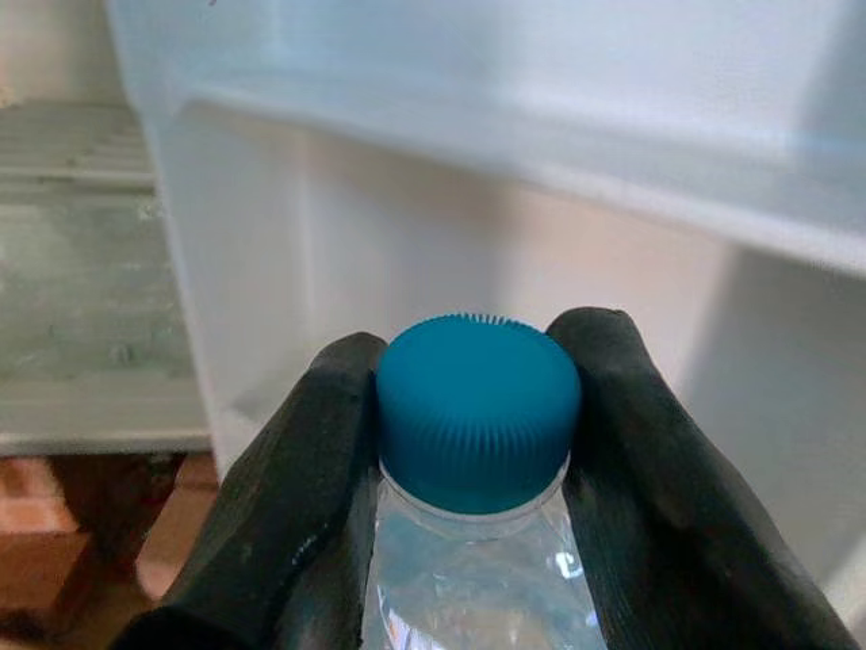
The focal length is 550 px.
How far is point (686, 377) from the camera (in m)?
0.24
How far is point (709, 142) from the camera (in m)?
0.19
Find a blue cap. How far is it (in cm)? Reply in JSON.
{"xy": [479, 392], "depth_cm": 7.4}
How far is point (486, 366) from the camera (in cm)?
7.8
